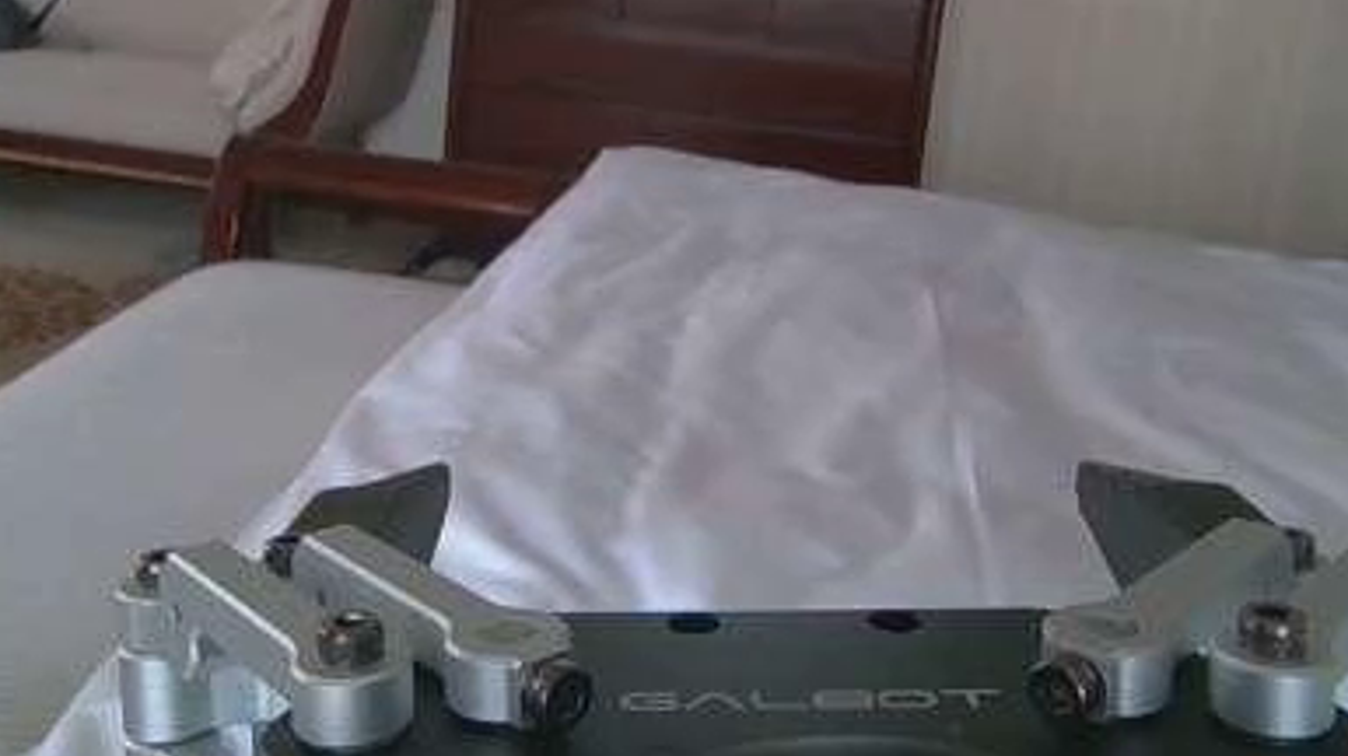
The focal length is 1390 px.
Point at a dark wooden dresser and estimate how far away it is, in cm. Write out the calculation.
Location: (744, 50)
Edge pixels: (457, 38), (932, 69)
Size in the image = √((932 - 457)² + (69 - 38)²) = 476 px
True size ≈ 113.2 cm
Distance = focal length · true size / size in the image = 1390 · 113.2 / 476 = 330.6 cm
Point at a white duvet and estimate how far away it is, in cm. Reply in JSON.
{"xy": [737, 386], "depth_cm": 102.2}
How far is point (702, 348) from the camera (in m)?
1.10
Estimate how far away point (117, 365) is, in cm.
139.2
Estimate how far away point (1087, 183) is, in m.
3.74
